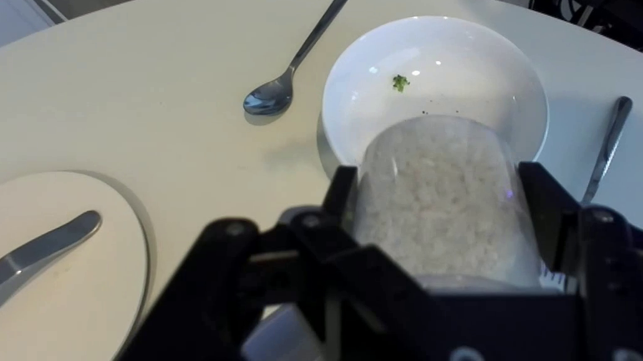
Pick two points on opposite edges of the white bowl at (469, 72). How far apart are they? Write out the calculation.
Actual span ≈ 17.7 cm
Edges: (323, 93), (542, 86)
Span in pixels = √((542 - 323)² + (93 - 86)²) = 219 px
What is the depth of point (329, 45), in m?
0.47
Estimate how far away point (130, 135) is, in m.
0.44
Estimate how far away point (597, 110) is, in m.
0.41
